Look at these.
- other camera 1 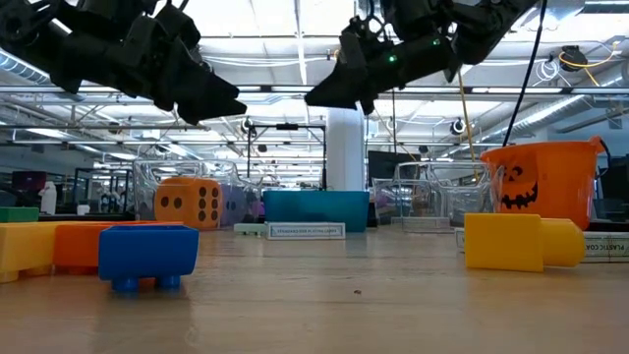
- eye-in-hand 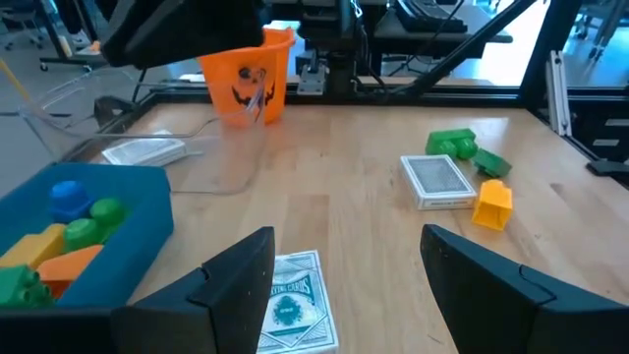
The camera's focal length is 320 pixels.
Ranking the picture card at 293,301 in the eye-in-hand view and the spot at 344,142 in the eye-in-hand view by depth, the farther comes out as the spot at 344,142 in the eye-in-hand view.
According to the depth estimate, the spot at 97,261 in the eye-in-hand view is 0.221 metres from the camera.
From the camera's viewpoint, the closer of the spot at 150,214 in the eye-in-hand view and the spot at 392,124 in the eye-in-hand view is the spot at 150,214 in the eye-in-hand view.
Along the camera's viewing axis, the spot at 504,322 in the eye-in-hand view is 0.066 metres out.
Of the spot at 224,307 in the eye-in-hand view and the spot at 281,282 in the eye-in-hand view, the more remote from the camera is the spot at 281,282 in the eye-in-hand view.
